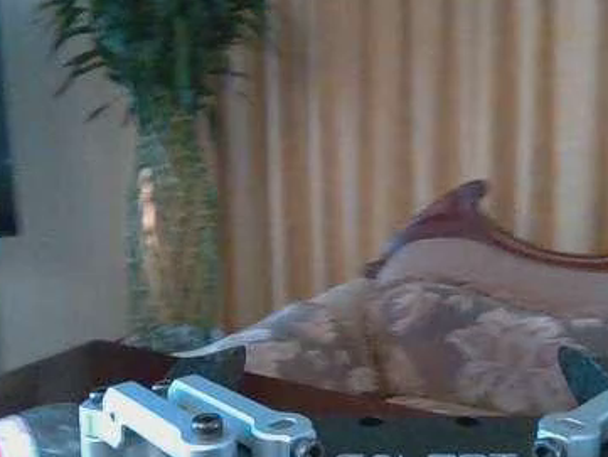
In this image, the depth of point (499, 346) is roughly 1.50 m.
The z-distance from the camera to point (398, 32) is 2.37 m.
For point (561, 80) versus point (86, 125), the deeper object is point (86, 125).
Of point (211, 5) and point (27, 98), the more remote from the camera is point (27, 98).
From where the picture was taken, point (181, 71) is about 1.96 m away.
The distance separating point (398, 32) and point (86, 125) is roughly 1.39 m.
The segment joining point (561, 80) and point (499, 346) has a length of 1.03 m.
